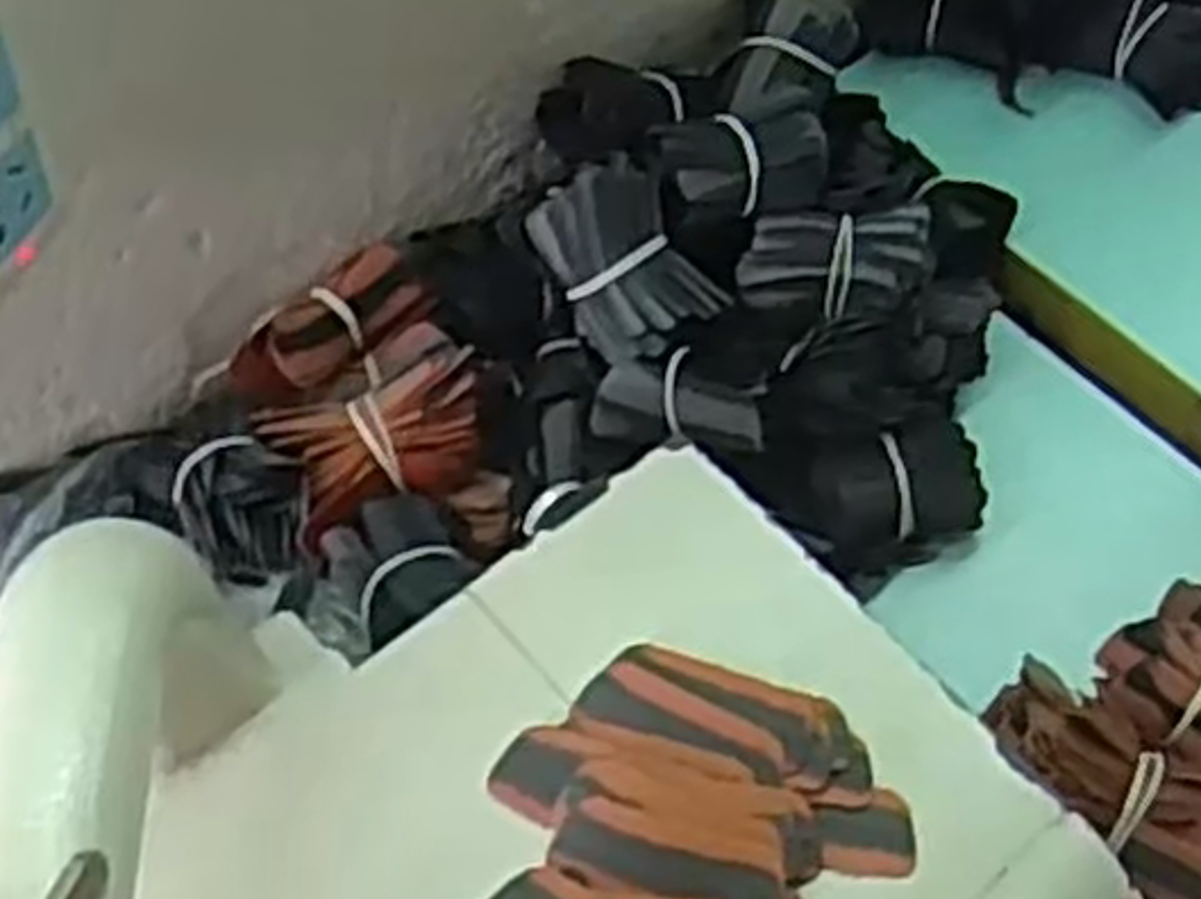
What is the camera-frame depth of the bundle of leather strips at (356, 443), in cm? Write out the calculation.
Edges: (264, 442), (477, 370)
Actual size parallel to the image plane ≈ 8.7 cm
Size in the image = √((477 − 264)² + (442 − 370)²) = 225 px
Focal length ≈ 1630 px
Depth = focal length × actual size ÷ size in the image = 1630 × 8.7 ÷ 225 = 63.0 cm
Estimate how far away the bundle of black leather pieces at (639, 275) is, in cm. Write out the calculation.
Edges: (568, 179), (670, 347)
Actual size parallel to the image plane ≈ 8.1 cm
Size in the image = √((670 − 568)² + (347 − 179)²) = 197 px
Depth = focal length × actual size ÷ size in the image = 1630 × 8.1 ÷ 197 = 67.0 cm
